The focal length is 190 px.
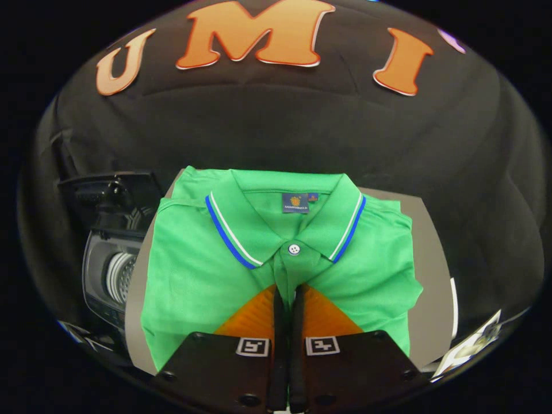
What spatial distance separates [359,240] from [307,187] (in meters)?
0.106

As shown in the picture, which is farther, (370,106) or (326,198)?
(370,106)

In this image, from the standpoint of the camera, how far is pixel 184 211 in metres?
0.194

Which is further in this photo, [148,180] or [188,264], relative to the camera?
[148,180]

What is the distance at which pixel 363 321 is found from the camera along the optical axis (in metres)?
0.119

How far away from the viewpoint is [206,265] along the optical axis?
0.157 metres

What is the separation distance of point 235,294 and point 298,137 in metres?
0.517

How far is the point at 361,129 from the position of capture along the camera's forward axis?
498 mm

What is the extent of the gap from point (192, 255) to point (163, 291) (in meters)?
0.051

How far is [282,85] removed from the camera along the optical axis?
1.278 ft

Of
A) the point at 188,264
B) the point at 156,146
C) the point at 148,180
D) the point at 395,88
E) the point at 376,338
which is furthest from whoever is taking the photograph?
the point at 156,146

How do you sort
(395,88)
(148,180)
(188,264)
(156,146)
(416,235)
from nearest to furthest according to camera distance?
(188,264) → (416,235) → (148,180) → (395,88) → (156,146)

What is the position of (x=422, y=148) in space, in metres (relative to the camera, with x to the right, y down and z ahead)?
(0.555, -0.271, 0.530)

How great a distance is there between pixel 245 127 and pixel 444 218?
1067 millimetres

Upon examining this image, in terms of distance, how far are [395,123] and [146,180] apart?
2.258 feet

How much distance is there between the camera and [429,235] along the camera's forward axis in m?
0.213

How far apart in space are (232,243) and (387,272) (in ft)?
0.531

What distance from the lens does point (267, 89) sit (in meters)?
0.398

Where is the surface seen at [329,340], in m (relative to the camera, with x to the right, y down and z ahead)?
(0.023, 0.068, 0.061)

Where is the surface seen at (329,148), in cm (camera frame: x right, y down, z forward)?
(17.0, -21.9, 56.3)

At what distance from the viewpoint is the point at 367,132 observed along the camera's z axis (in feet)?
1.660

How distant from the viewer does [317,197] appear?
0.241m

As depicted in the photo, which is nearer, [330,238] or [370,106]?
[330,238]
